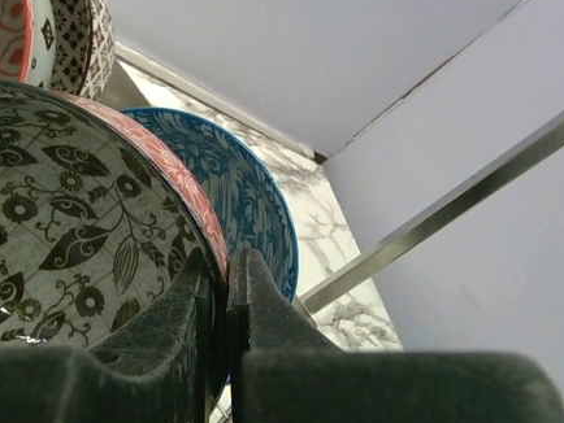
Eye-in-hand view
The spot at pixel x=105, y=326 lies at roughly 18.0 cm from the camera.
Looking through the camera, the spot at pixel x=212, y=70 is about 54.4 cm away.
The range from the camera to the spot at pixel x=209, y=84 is 55.6 cm.
